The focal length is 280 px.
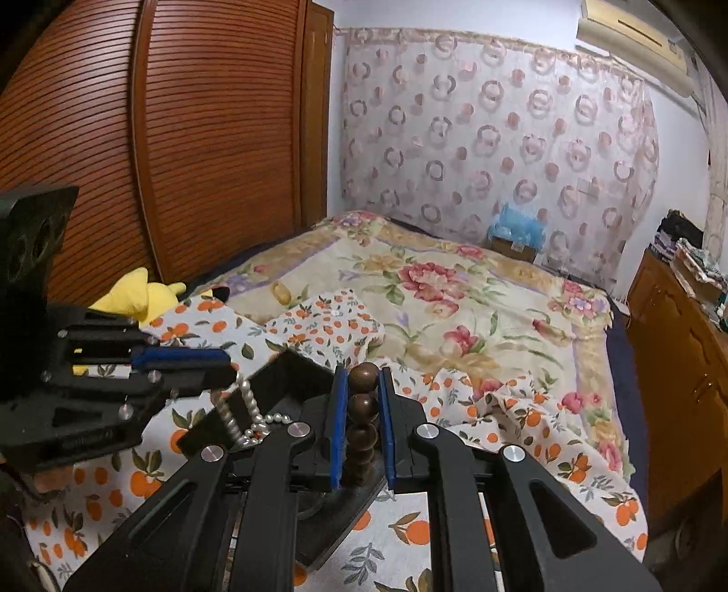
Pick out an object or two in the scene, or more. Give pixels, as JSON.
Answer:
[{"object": "brown bead bracelet", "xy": [363, 410]}]

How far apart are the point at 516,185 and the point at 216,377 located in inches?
75.86

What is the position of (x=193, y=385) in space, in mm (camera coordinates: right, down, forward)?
(-84, 39, 118)

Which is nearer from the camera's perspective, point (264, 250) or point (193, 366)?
point (193, 366)

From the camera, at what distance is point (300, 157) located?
111.2 cm

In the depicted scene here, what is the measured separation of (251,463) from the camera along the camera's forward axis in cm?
6.9

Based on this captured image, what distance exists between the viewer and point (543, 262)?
1.61m

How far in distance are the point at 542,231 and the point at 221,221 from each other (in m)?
1.78

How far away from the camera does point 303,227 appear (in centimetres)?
131.8

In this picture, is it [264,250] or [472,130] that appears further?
[472,130]

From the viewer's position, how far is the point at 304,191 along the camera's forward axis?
4.053 ft

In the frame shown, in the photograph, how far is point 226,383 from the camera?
5.57 inches

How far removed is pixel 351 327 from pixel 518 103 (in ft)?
5.61

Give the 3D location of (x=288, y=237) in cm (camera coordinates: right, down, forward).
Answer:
(-31.7, -30.1, 115.1)

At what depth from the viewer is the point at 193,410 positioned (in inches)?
9.14

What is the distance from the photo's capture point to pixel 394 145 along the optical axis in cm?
175.2

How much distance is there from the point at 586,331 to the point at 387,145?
1715 millimetres

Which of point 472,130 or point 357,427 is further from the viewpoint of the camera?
point 472,130
